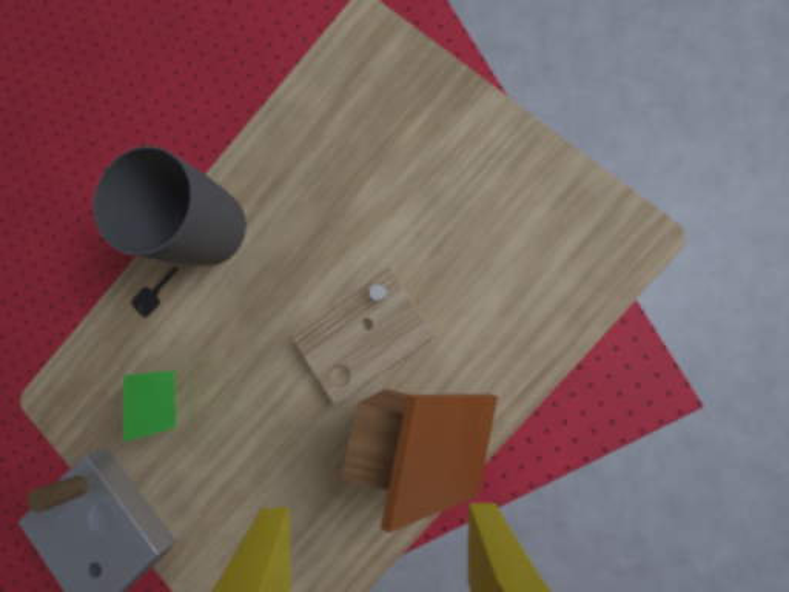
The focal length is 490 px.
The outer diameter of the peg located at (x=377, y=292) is 0.5 inches.
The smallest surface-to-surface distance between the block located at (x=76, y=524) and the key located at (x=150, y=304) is 4.7 inches.
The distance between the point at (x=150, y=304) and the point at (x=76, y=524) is 7.5 inches.
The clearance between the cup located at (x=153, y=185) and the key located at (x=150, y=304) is 0.4 inches.
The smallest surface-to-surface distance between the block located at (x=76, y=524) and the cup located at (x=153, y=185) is 7.0 inches.
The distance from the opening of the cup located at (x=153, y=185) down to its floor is 3.3 inches.
